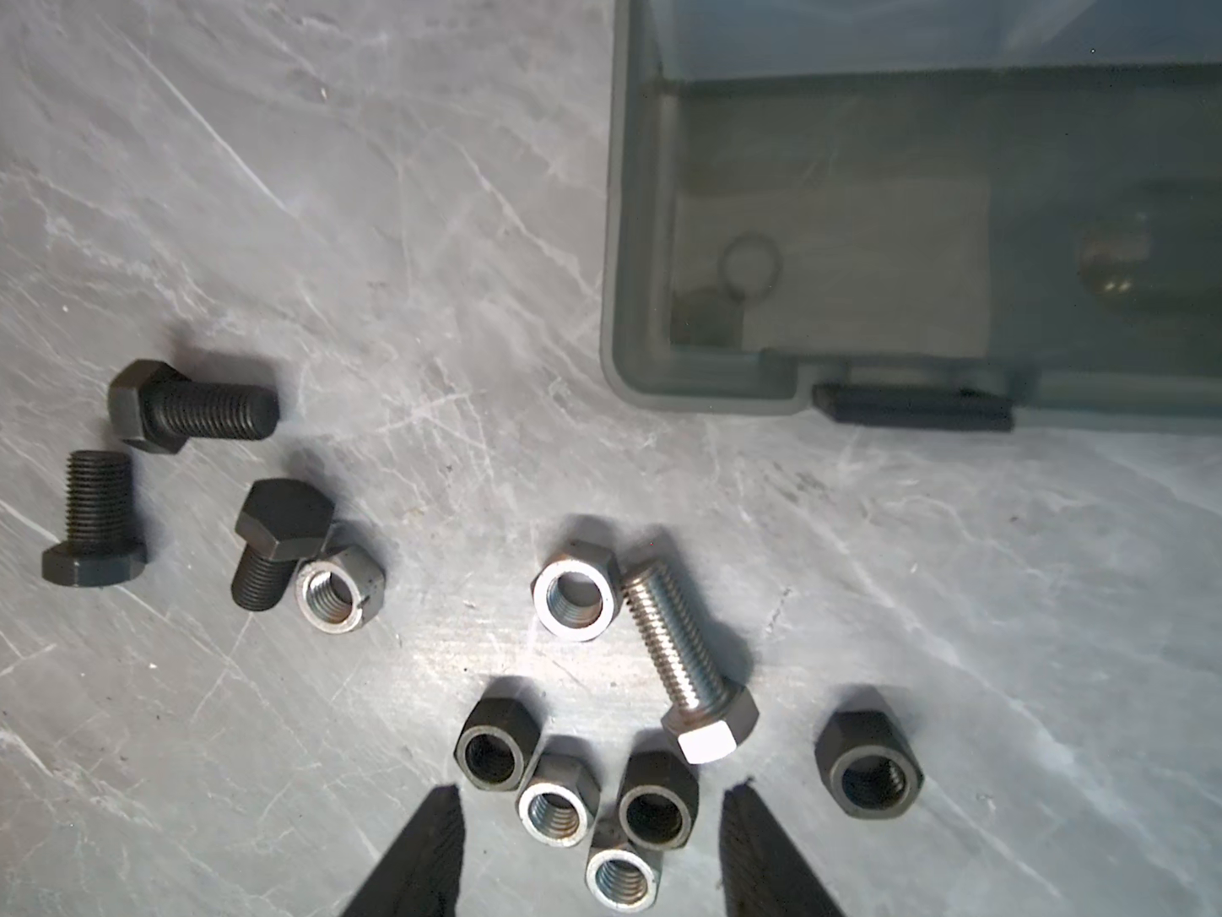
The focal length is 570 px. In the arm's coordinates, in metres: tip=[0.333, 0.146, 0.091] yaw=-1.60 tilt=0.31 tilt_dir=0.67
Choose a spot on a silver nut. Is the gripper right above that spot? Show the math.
Silver nut: at (572, 588)
Spot straight below the gripper: (646, 636)
Gap right in the image: about -0.024 m
Gap up in the image: about 0.006 m
Image right, in the arm's axes = (cos(yaw), sin(yaw)) = (cos(-1.60), sin(-1.60)) = (-0.029, -1.000)
Image up, in the arm's axes = (-sin(yaw), cos(yaw)) = (1.000, -0.029)
Move = gap right * image right + gap up * image up = -0.024 * (-0.029, -1.000) + 0.006 * (1.000, -0.029) = (0.007, 0.024) m
New position = tip + move = (0.333, 0.146) + (0.007, 0.024) = (0.340, 0.170) m
Length of the move = sqrt(0.007^2 + 0.024^2) = 0.025 m
Lined up (within 0.02 m)? 0.025 >= 0.02, so no
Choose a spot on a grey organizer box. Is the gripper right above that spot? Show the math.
Grey organizer box: at (955, 213)
Spot straight below the gripper: (646, 636)
Gap right in the image: about 0.068 m
Gap up in the image: about 0.100 m
Image right, in the arm's axes = (cos(yaw), sin(yaw)) = (cos(-1.60), sin(-1.60)) = (-0.029, -1.000)
Image up, in the arm's axes = (-sin(yaw), cos(yaw)) = (1.000, -0.029)
Move = gap right * image right + gap up * image up = 0.068 * (-0.029, -1.000) + 0.100 * (1.000, -0.029) = (0.098, -0.071) m
New position = tip + move = (0.333, 0.146) + (0.098, -0.071) = (0.431, 0.075) m
Length of the move = sqrt(0.098^2 + (-0.071)^2) = 0.121 m
Lined up (within 0.02 m)? 0.121 >= 0.02, so no
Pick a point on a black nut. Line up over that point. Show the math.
Black nut: at (871, 772)
Spot straight below the gripper: (646, 636)
Gap right in the image: about 0.064 m
Gap up in the image: about -0.037 m
Image right, in the arm's axes = (cos(yaw), sin(yaw)) = (cos(-1.60), sin(-1.60)) = (-0.029, -1.000)
Image up, in the arm's axes = (-sin(yaw), cos(yaw)) = (1.000, -0.029)
Move = gap right * image right + gap up * image up = 0.064 * (-0.029, -1.000) + (-0.037) * (1.000, -0.029) = (-0.039, -0.063) m
New position = tip + move = (0.333, 0.146) + (-0.039, -0.063) = (0.294, 0.083) m
Length of the move = sqrt((-0.039)^2 + (-0.063)^2) = 0.074 m
Lined up before moving (within 0.02 m)? 0.074 >= 0.02, so no
